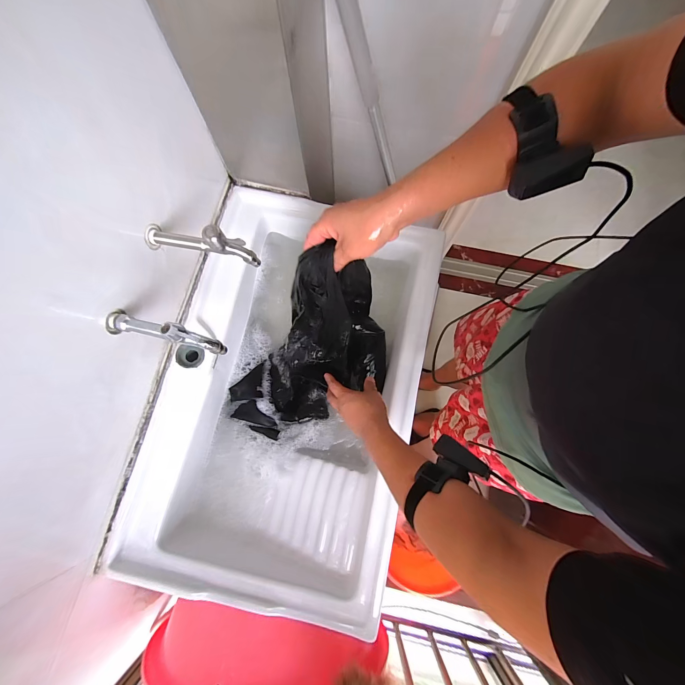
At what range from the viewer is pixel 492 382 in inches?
20.84

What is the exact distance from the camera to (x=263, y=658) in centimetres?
57.6

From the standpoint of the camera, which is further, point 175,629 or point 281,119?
point 281,119

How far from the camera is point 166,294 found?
1.996ft

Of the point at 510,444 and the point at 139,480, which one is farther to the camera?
the point at 139,480

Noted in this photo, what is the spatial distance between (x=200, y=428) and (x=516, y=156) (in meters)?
0.73

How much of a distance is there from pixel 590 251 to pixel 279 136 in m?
1.61

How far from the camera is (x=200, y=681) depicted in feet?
1.76

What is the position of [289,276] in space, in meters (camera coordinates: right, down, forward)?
(-0.135, -0.169, 0.765)

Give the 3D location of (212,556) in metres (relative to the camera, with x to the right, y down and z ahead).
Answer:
(-0.251, 0.412, 0.575)

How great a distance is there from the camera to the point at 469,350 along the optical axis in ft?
2.47

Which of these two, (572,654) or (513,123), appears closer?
(572,654)

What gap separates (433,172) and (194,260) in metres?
0.52

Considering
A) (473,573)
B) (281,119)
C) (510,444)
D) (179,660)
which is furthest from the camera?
(281,119)

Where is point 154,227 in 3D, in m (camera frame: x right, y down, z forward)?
(-0.310, -0.190, 0.493)

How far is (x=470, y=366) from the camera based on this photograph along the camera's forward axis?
2.158 feet

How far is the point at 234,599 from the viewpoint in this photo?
532 mm

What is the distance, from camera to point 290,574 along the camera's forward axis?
575mm

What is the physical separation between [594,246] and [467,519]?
5.827 feet

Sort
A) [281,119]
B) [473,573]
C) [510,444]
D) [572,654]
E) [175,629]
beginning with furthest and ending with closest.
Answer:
[281,119] → [175,629] → [510,444] → [473,573] → [572,654]

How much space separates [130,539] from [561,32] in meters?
1.20

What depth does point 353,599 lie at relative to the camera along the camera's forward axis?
552 mm

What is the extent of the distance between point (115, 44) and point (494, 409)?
0.85 meters
